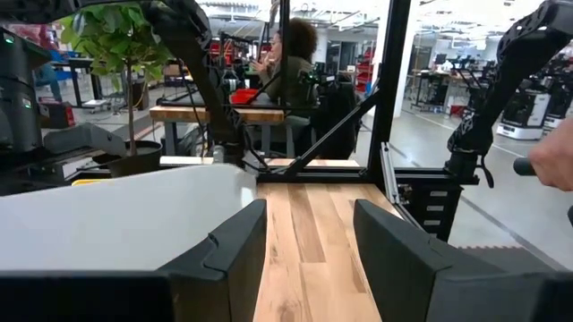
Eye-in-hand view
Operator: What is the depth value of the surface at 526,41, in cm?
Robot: Approximately 52.4 cm.
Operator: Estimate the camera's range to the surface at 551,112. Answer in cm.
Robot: Maybe 445.5 cm.
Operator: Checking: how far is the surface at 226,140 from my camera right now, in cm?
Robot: Depth: 69.0 cm.
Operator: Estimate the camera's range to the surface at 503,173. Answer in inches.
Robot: Close to 133.2 in.
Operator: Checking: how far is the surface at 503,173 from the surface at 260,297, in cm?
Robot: They're about 395.6 cm apart.
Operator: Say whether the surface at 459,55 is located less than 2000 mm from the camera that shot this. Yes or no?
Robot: no
